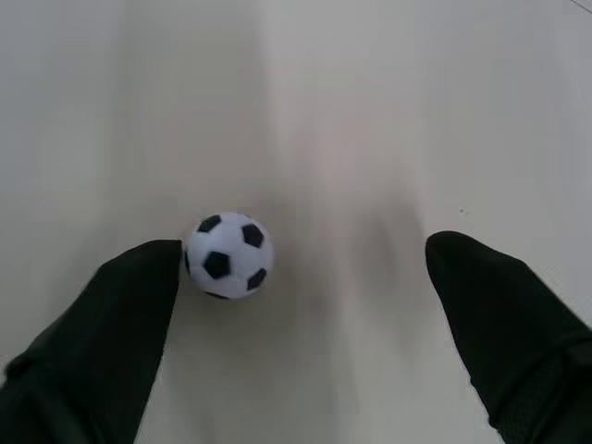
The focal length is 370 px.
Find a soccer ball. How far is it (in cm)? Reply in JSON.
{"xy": [228, 249], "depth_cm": 8.8}
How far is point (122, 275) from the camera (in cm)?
7.1
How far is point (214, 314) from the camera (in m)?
0.100
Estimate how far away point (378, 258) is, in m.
0.114
